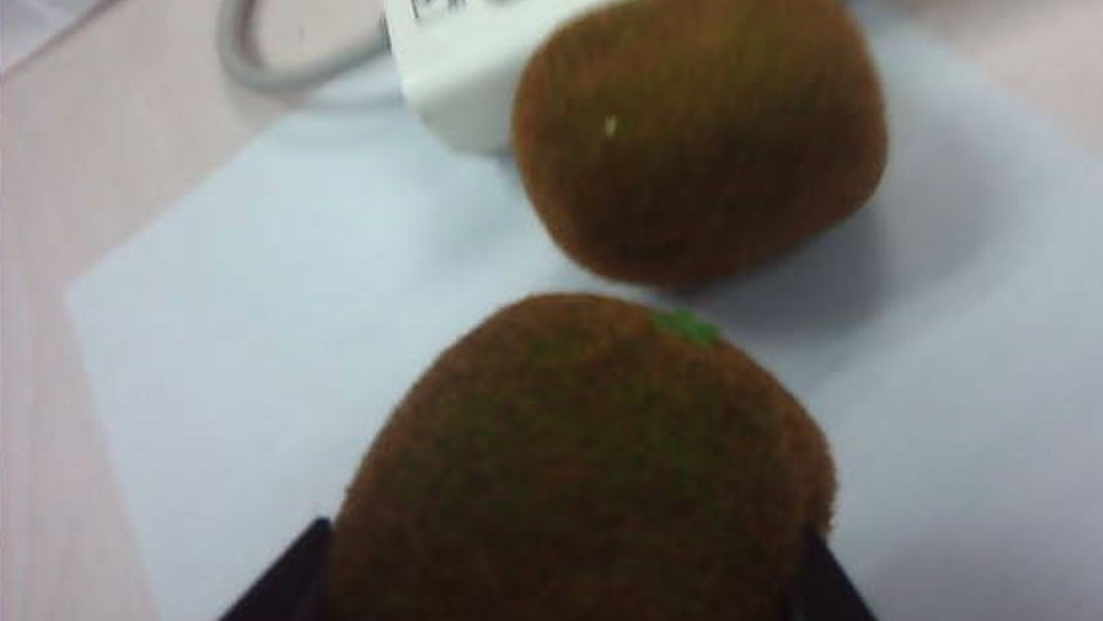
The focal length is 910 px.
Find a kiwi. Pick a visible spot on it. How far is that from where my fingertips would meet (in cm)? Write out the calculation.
Where the fingertips would meet: pixel (559, 531), depth ~ 9.6 cm
Kiwi: pixel (595, 485), depth ~ 8.7 cm
Ahead = object depth - fingertip depth = 8.7 - 9.6 = -0.9 cm
Right of the fingertips ~ 0.4 cm
Down from the fingertips ~ -0.8 cm
Distance = sqrt(ahead**2 + right**2 + down**2) = sqrt((-0.9)**2 + 0.4**2 + (-0.8)**2) = 1.3 cm
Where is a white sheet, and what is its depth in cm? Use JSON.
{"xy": [1031, 364], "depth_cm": 16.5}
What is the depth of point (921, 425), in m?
0.166
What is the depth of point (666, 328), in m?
0.101
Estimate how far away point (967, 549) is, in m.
0.154
